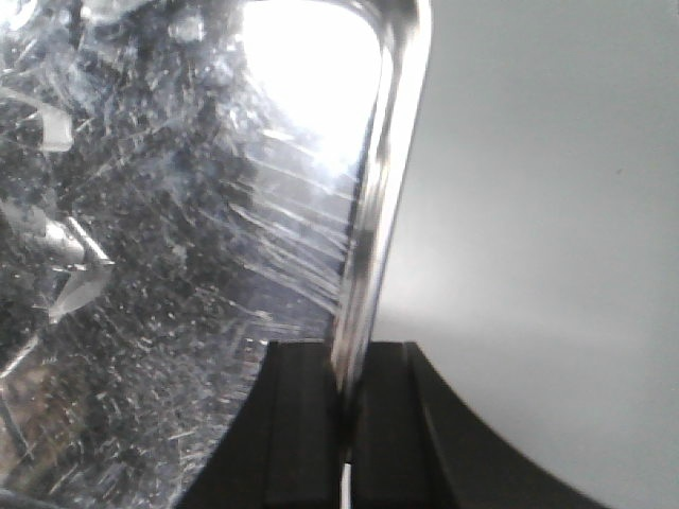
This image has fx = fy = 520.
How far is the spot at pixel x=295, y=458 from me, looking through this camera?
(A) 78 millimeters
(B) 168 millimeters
A
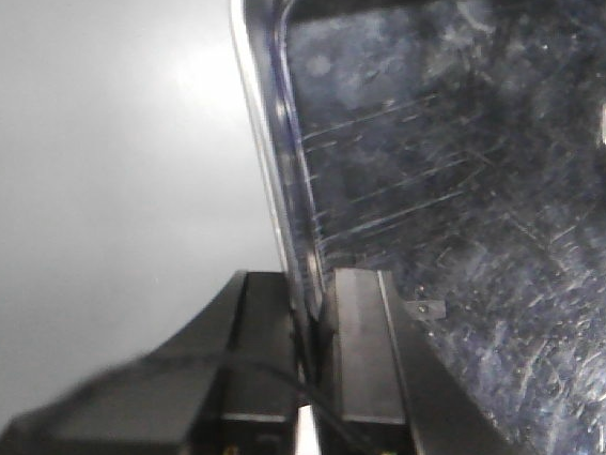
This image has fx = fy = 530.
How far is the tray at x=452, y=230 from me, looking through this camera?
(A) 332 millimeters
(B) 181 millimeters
B
